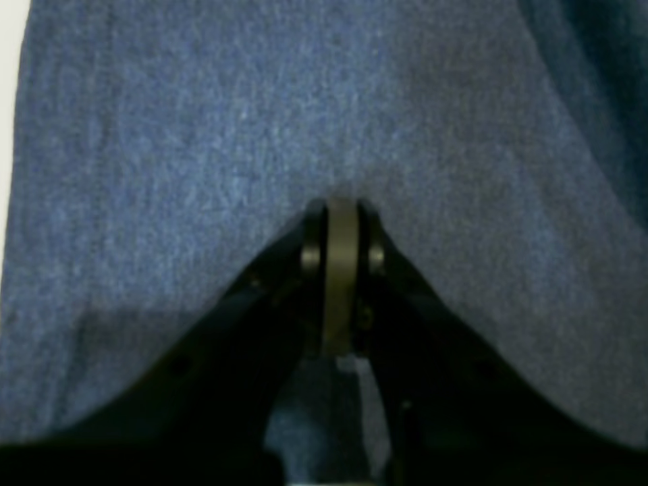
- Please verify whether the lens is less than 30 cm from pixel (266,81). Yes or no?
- yes
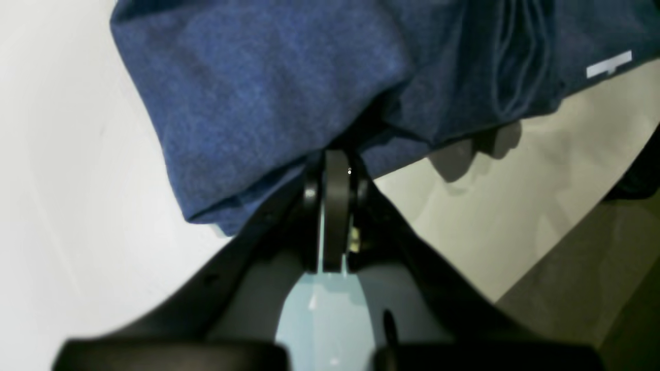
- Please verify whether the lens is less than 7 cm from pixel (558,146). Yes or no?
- no
